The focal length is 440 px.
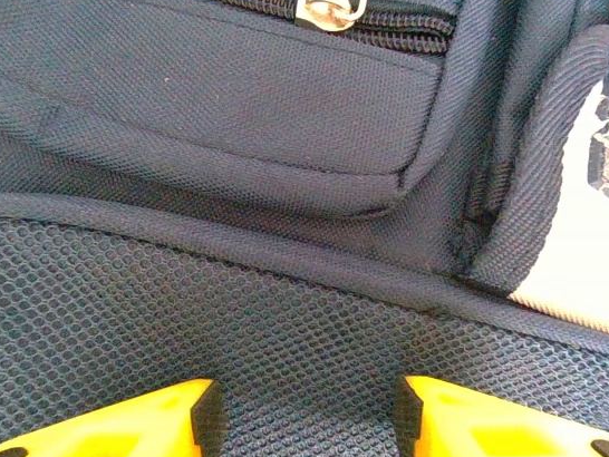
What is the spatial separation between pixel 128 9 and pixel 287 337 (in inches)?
3.51

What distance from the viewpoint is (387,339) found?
0.12 m

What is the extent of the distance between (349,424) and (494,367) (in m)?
0.04

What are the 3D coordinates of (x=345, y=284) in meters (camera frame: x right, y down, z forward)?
(0.010, 0.014, 0.113)

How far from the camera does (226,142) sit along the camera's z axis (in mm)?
105

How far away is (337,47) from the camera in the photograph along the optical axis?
111mm

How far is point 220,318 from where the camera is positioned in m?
0.11

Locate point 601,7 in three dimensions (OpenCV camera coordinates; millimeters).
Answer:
(75, -56, 111)

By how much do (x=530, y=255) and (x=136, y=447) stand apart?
0.09 m

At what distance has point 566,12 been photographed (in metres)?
0.11

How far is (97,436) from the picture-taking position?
0.07m

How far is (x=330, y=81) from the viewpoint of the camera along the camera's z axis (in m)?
0.11

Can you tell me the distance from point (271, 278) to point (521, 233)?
6.0 cm

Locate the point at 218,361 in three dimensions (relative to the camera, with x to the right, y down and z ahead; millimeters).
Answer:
(-22, 33, 108)

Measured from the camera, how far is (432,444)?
70 millimetres

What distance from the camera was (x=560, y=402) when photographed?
10.6 centimetres

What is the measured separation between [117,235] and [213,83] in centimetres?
4.3
